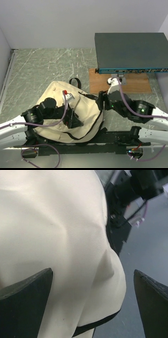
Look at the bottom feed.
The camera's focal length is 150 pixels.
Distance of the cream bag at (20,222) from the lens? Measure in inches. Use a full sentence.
From where the picture was taken, the cream bag at (20,222) is about 6.3 in away.
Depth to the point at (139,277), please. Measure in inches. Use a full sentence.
The camera is separated from the point at (139,277) by 4.8 in.
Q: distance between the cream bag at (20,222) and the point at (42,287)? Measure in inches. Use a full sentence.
In the real scene, the cream bag at (20,222) and the point at (42,287) are separated by 3.0 in, point to point.
